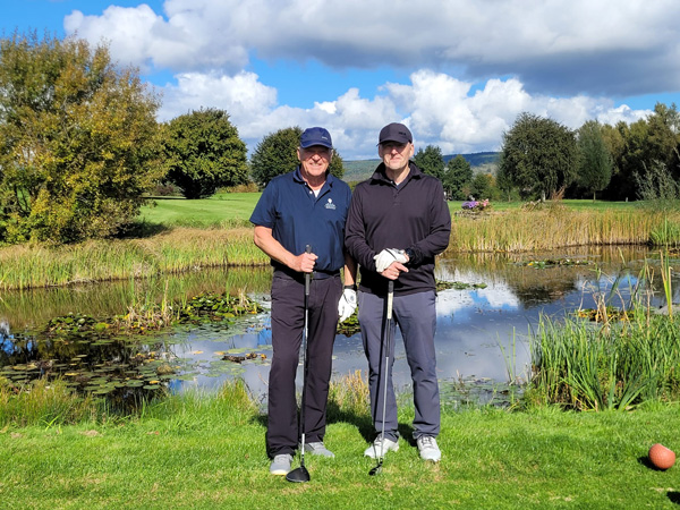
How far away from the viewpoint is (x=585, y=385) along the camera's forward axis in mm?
6062

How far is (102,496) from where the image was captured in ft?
12.8

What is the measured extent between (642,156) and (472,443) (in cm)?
5377

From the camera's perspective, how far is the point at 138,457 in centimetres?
452

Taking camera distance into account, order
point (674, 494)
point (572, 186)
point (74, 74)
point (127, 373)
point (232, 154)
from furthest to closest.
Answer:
point (572, 186)
point (232, 154)
point (74, 74)
point (127, 373)
point (674, 494)

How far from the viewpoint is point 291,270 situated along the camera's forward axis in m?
4.39

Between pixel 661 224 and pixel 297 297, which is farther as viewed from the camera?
pixel 661 224

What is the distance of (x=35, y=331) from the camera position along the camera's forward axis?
1178 centimetres

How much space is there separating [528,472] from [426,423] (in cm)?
71

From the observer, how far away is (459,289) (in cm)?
1569

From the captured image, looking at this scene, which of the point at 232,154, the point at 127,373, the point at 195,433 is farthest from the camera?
the point at 232,154

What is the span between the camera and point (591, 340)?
6523 millimetres

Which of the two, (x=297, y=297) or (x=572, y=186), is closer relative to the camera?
(x=297, y=297)

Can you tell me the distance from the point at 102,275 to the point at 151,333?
25.6 ft

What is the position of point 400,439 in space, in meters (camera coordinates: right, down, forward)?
(0.44, 1.34, 4.79)

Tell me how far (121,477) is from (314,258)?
6.07ft

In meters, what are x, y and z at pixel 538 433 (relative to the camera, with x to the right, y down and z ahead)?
(1.47, 1.32, 4.85)

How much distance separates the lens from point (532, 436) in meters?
4.74

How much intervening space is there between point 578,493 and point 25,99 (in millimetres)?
21480

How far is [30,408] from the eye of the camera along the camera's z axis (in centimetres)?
623

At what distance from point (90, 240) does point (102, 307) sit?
7223 millimetres

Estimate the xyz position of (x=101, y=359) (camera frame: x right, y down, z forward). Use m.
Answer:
(-3.48, 1.53, 9.59)
